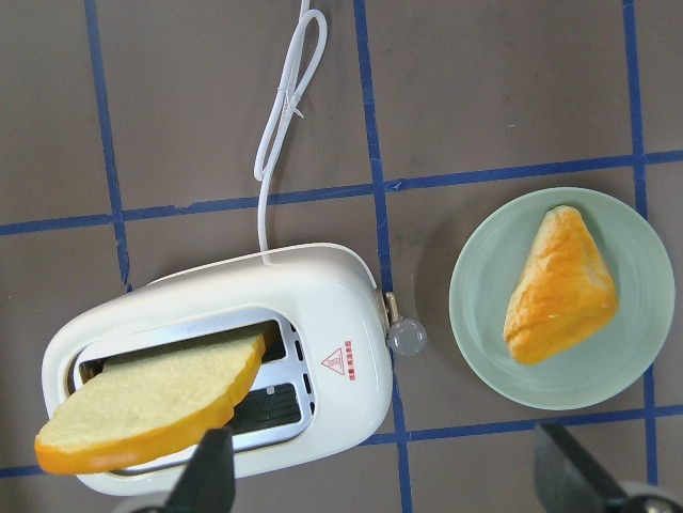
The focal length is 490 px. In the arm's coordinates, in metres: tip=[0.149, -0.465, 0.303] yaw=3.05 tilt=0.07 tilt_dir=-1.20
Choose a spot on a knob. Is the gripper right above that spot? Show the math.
Knob: at (408, 337)
Spot straight below the gripper: (371, 344)
Gap right in the image ≈ 0.024 m
Gap up in the image ≈ 0.001 m
Image right, in the arm's axes = (cos(yaw), sin(yaw)) = (cos(3.05), sin(3.05)) = (-0.996, 0.091)
Image up, in the arm's axes = (-sin(yaw), cos(yaw)) = (-0.091, -0.996)
Move = gap right * image right + gap up * image up = 0.024 * (-0.996, 0.091) + 0.001 * (-0.091, -0.996) = (-0.024, 0.001) m
Goal = tip + move = (0.149, -0.465) + (-0.024, 0.001) = (0.125, -0.464) m
Length of the move = sqrt((-0.024)^2 + 0.001^2) = 0.024 m
Lined up (within 0.02 m)? 0.024 >= 0.02, so no
